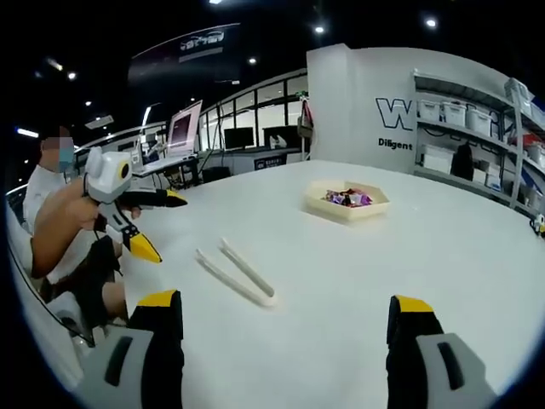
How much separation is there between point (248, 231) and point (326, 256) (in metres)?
0.151

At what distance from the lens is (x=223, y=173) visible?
8.134ft

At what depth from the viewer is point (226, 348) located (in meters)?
0.124

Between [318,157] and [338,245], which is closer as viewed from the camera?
[338,245]

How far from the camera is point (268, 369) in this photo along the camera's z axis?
0.107 meters

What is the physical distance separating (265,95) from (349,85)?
93.43 inches

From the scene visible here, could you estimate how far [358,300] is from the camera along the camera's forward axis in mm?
170

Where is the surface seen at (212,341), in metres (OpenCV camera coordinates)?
(-0.066, 0.119, 0.129)

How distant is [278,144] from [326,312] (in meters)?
2.521

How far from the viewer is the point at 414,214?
358mm

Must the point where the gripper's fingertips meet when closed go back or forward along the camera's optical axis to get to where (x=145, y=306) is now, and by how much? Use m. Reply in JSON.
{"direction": "back", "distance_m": 0.059}

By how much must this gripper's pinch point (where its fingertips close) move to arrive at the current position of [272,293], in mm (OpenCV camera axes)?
(-22, 33, 61)

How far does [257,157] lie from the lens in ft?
7.219

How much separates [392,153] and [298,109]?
2.118m

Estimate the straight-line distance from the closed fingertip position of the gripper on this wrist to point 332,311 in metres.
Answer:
0.068

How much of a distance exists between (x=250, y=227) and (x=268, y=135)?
357.4 centimetres

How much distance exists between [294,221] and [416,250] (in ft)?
0.780

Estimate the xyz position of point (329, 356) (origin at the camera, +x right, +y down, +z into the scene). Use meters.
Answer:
(0.040, 0.121, 0.114)

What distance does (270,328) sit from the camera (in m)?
0.147

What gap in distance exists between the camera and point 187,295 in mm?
181

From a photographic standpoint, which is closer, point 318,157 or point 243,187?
point 243,187

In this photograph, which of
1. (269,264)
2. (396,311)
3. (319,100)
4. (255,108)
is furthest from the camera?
(255,108)

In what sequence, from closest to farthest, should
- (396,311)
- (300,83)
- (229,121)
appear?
(396,311) < (300,83) < (229,121)

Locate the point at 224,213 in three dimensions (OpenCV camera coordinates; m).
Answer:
(-0.137, -0.004, 0.406)

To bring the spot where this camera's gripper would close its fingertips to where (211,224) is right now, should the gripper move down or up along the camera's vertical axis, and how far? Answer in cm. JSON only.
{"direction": "up", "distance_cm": 3.6}

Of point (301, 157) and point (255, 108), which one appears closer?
point (301, 157)

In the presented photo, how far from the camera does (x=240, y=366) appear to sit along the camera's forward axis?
0.107 metres
